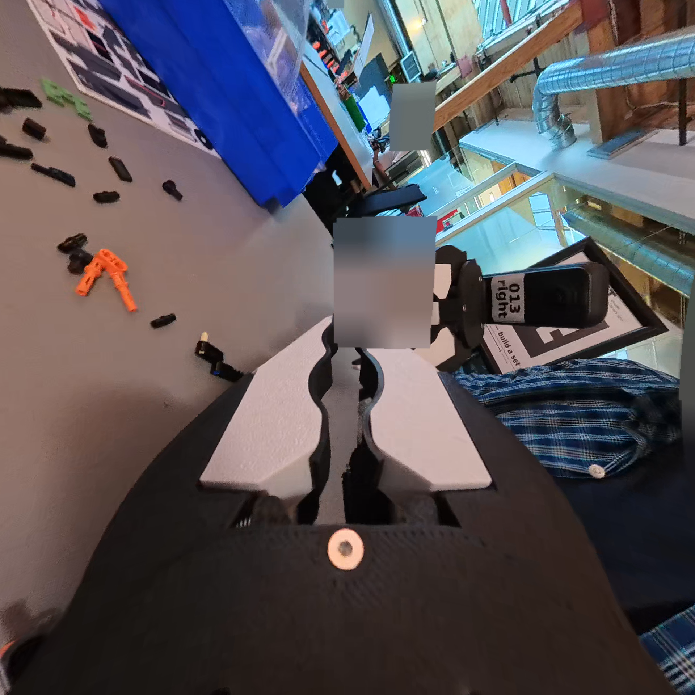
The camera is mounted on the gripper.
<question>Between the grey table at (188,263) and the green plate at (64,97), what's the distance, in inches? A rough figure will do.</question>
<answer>5 inches.</answer>
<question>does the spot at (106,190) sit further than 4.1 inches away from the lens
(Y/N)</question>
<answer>Y.</answer>
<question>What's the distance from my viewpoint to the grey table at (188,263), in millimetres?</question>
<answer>233 millimetres.</answer>
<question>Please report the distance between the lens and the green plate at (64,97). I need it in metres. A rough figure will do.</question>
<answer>0.20 metres.</answer>
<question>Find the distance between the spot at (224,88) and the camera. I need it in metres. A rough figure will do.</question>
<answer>0.30 metres.</answer>
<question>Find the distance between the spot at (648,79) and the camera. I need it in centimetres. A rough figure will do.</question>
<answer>208 centimetres.</answer>
